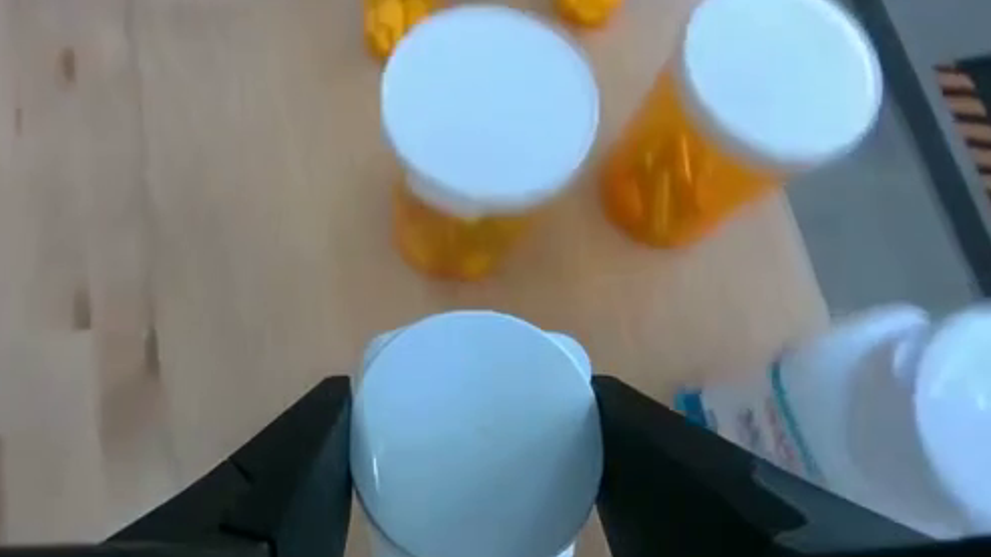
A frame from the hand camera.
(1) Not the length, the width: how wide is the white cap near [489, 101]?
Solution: Approx. 44 mm.
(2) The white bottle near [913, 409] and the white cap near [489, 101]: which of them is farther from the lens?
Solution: The white cap.
